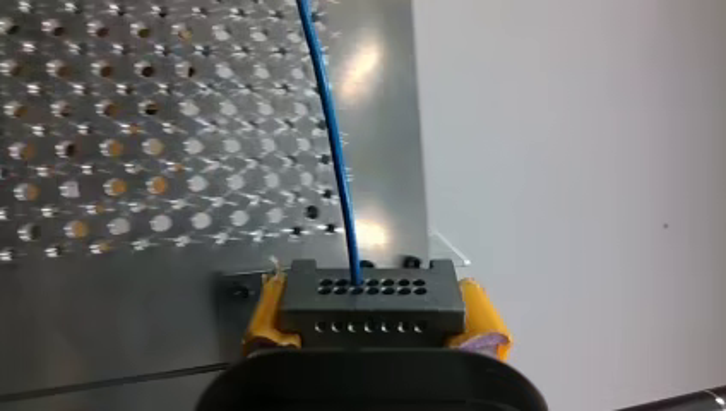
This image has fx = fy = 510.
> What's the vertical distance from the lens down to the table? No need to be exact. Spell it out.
Three hundred one millimetres.
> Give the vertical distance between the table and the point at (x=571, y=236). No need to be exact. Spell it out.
Zero millimetres.
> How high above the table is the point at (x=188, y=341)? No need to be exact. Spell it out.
Sixteen millimetres.
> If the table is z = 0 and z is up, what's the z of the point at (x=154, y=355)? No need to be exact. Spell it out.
Sixteen millimetres.
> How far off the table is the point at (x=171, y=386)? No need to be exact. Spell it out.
Eighteen millimetres.
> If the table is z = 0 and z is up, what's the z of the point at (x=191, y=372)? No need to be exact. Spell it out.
Sixteen millimetres.
